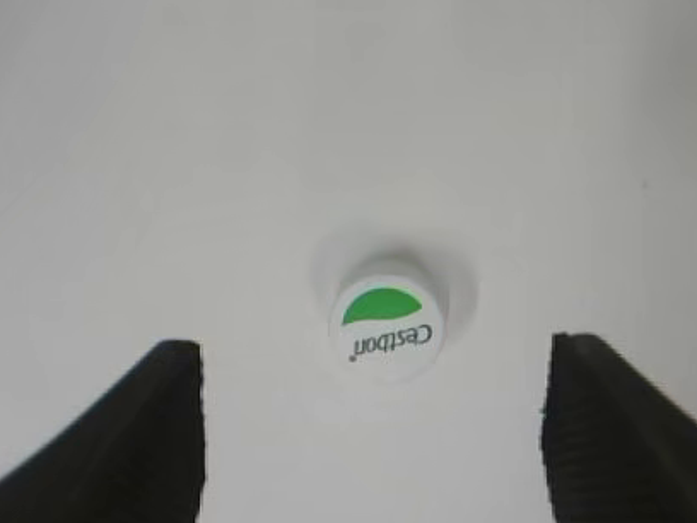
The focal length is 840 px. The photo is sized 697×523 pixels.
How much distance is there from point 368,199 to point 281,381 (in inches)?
2.21

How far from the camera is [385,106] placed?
0.209 m

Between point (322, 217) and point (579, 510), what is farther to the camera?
point (322, 217)

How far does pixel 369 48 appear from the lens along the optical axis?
8.13 inches

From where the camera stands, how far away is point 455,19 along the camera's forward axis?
0.662ft

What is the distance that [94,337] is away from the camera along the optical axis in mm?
238

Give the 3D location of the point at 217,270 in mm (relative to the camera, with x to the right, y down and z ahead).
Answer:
(-35, 2, 227)

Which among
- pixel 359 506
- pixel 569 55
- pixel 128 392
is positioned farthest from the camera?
pixel 359 506

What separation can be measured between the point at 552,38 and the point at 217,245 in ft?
0.332

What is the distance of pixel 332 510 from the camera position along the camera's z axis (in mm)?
236

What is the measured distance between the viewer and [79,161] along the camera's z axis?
228mm

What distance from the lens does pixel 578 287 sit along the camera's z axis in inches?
8.33

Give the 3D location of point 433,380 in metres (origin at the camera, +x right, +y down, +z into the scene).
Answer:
(0.023, 0.032, 0.225)

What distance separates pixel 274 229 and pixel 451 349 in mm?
57

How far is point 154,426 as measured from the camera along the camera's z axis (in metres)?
0.098

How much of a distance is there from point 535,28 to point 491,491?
12.2cm

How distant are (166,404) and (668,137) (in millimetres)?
148

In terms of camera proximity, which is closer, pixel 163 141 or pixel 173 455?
pixel 173 455

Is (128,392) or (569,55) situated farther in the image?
(569,55)

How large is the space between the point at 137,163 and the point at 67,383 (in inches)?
2.63

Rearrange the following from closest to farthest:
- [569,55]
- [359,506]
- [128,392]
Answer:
[128,392]
[569,55]
[359,506]

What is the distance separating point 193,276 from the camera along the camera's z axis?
229 mm

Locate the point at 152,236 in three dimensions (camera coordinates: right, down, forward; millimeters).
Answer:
(-53, -7, 229)
